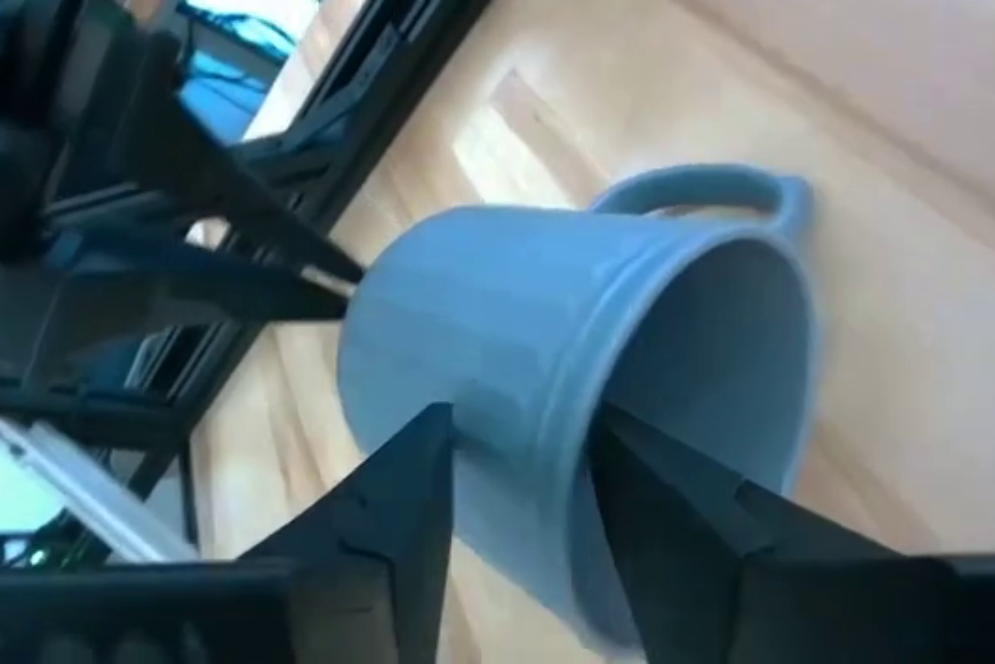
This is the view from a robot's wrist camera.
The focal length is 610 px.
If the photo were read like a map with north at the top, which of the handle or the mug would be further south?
the mug
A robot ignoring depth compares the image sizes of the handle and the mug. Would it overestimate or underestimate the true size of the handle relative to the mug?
underestimate
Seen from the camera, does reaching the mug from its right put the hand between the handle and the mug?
yes
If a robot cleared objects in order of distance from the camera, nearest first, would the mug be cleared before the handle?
yes
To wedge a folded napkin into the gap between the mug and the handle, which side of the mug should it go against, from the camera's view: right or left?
right
